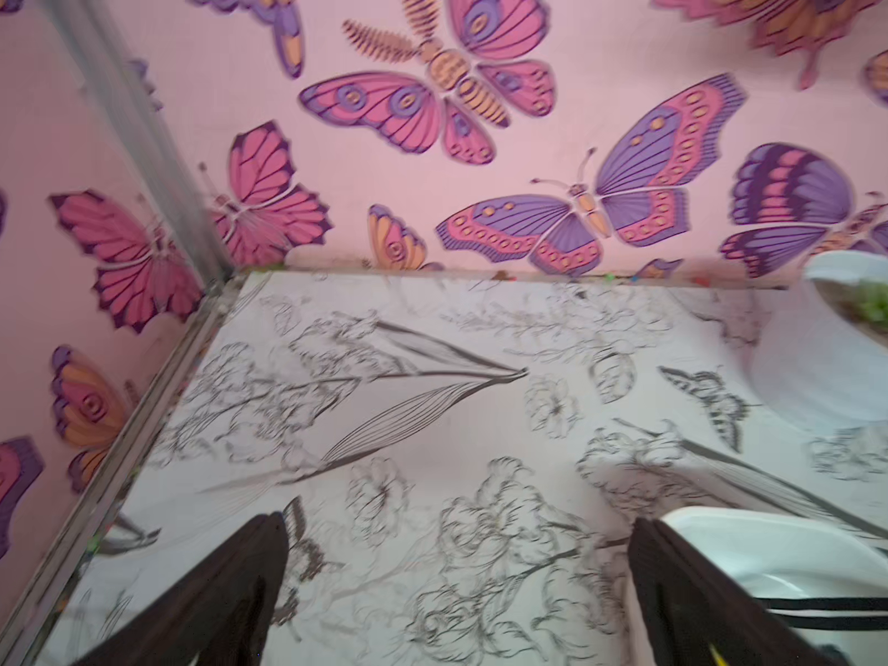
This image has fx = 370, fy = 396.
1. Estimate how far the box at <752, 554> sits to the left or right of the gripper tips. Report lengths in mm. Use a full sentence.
Seen from the wrist camera, the box at <752, 554> is offset from the fingertips by 198 mm right.
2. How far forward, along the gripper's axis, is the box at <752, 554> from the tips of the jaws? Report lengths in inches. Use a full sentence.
The remaining forward travel before the fingers are even with the box at <752, 554> is 4.0 in.
